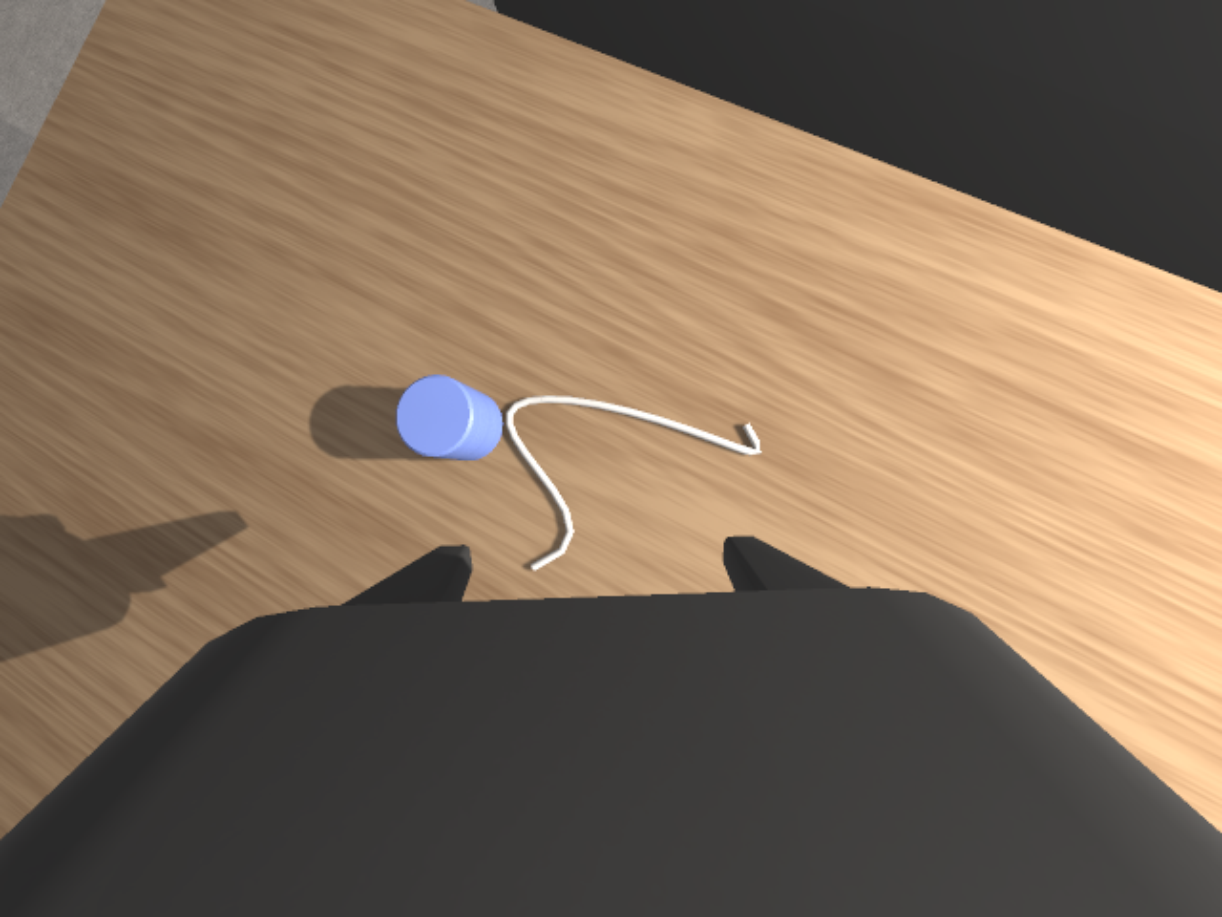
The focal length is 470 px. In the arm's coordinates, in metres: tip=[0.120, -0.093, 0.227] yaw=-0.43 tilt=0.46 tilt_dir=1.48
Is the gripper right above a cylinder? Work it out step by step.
Cylinder: pixel (447, 419)
Where the gripper would land: (639, 516)
Gap right in the picture ≈ -0.097 m
Gap up in the picture ≈ 0.057 m
Picture right, in the arm's axes = (cos(yaw), sin(yaw)) = (cos(-0.43), sin(-0.43)) = (0.909, -0.417)
Picture up, in the arm's axes = (-sin(yaw), cos(yaw)) = (0.417, 0.909)
Move = gap right × picture right + gap up × picture up = -0.097 × (0.909, -0.417) + 0.057 × (0.417, 0.909) = (-0.064, 0.092) m
New position = tip + move = (0.120, -0.093) + (-0.064, 0.092) = (0.056, -0.001) m
Distance to move = √((-0.064)² + 0.092²) = 0.112 m
Lined up (within 0.02 m)? 0.112 ≥ 0.02, so no
